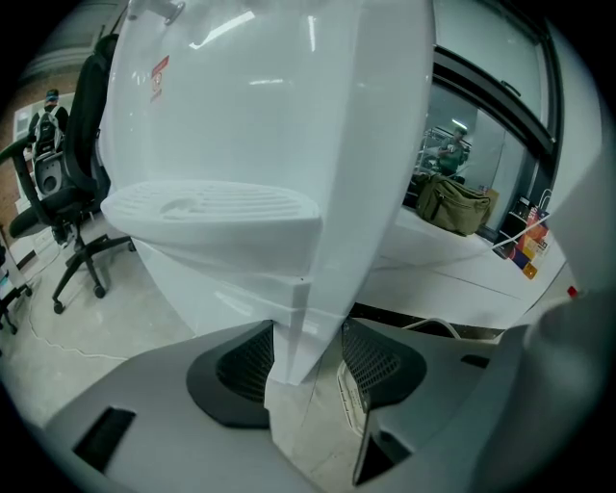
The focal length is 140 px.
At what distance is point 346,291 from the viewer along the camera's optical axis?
0.225 ft

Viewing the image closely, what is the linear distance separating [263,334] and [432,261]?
1.494ft

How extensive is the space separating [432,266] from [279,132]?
47.6 centimetres

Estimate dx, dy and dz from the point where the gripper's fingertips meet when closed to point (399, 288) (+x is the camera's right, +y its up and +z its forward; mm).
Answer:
(277, -73, 286)

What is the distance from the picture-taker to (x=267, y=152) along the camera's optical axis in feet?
0.202

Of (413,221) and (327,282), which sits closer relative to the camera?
(327,282)

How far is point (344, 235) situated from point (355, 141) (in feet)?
0.109

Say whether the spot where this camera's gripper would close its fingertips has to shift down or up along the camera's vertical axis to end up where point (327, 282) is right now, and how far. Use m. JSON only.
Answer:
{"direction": "up", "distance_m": 0.036}

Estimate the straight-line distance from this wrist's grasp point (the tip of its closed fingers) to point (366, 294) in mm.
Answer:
390

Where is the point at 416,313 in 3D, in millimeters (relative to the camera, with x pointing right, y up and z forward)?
(381, -232, 414)

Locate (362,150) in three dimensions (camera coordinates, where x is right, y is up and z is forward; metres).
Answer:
(0.017, 0.031, 0.040)

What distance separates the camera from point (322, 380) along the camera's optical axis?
319 millimetres

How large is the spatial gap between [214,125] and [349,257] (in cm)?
10.5

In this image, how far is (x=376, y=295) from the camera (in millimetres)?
431

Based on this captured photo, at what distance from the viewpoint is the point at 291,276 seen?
7.3 cm

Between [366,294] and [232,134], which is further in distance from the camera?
[366,294]

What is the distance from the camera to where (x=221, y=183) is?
0.246 feet

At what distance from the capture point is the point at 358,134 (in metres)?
0.037

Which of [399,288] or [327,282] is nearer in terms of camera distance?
[327,282]

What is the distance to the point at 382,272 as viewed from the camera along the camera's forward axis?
0.392 m

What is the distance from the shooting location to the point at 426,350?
38mm

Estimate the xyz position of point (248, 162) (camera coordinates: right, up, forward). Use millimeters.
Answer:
(-31, 45, 67)

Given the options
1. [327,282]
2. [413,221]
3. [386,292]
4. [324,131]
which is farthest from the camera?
[386,292]

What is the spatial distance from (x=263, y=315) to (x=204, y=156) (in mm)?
114

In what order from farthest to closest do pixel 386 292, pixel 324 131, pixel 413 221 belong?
pixel 386 292 > pixel 413 221 > pixel 324 131

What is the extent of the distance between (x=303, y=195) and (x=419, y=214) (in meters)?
0.541

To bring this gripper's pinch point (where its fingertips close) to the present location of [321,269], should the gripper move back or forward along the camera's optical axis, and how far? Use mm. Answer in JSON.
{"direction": "back", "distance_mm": 45}
